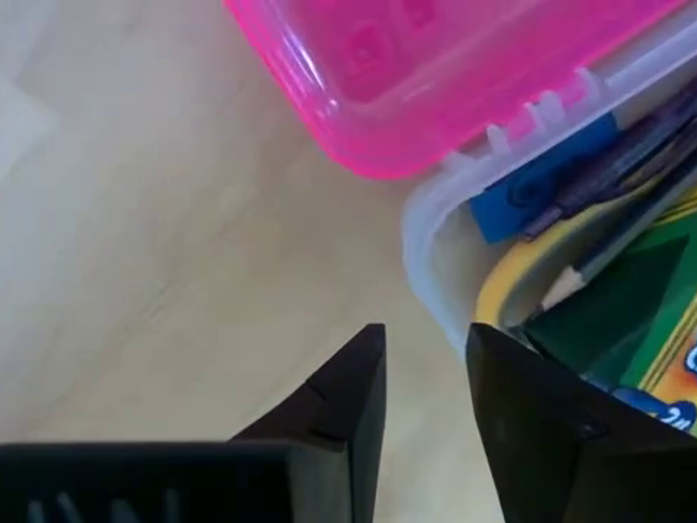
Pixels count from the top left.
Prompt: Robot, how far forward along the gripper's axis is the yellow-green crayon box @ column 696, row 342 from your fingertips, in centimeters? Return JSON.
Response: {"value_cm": 0.7}

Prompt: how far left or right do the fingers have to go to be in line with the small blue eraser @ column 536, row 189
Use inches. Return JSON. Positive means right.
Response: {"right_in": 1.4}

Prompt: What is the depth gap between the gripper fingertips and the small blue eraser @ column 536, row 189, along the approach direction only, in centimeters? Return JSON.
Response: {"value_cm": 4.1}

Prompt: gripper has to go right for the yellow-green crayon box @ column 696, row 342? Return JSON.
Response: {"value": true}

